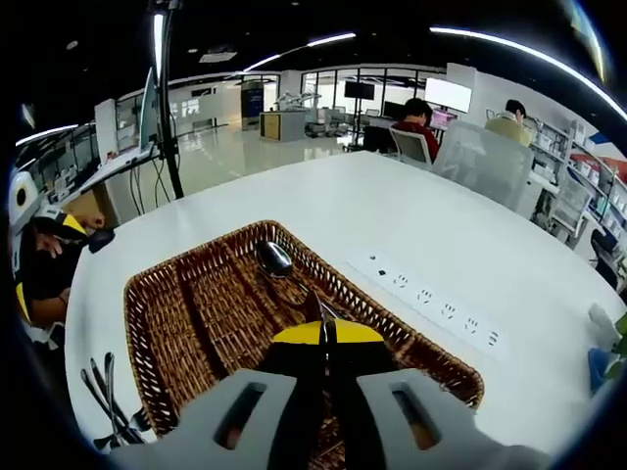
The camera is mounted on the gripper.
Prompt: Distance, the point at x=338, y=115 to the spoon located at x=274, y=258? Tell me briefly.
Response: Around 215.1 in.

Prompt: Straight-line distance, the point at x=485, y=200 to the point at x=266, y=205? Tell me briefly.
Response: It comes to 27.6 in.

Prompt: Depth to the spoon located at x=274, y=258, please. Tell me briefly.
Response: Depth: 10.8 in.

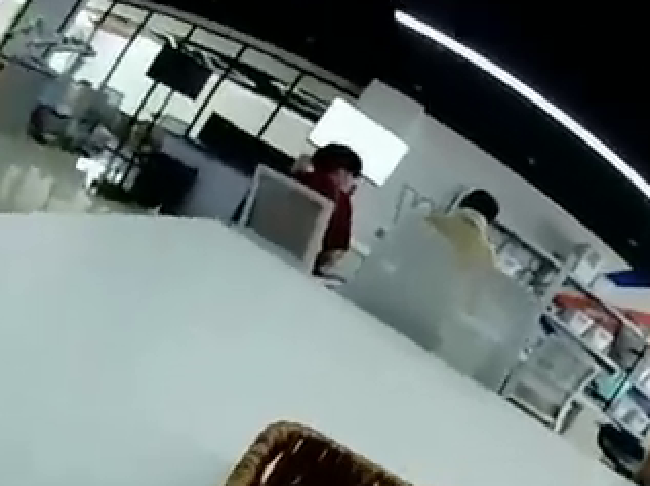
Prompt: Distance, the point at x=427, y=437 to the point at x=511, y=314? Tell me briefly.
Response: Around 26.3 in.

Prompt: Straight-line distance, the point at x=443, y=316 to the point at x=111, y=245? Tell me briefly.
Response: It comes to 30.8 in.

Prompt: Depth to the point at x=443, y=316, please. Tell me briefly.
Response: Depth: 39.3 in.

